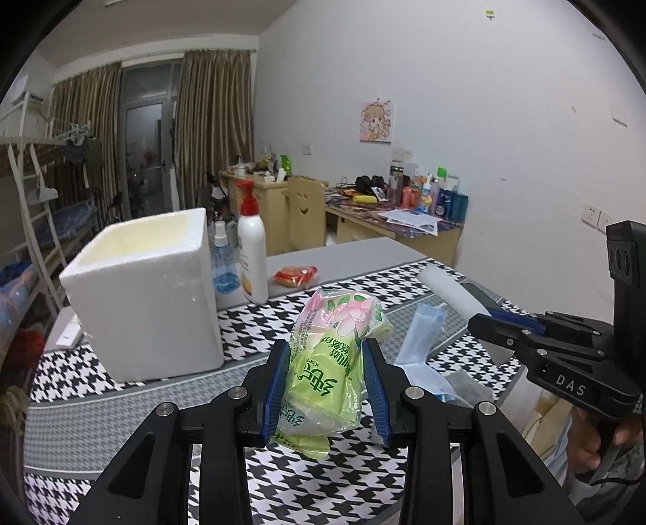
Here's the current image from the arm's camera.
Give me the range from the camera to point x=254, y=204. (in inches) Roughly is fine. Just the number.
14
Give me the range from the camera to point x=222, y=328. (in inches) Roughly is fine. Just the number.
14
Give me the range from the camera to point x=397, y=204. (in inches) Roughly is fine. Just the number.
49
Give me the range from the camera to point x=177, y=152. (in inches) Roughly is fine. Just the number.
106
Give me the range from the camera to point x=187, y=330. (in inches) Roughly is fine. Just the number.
9
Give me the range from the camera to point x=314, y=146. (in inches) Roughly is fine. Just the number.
80
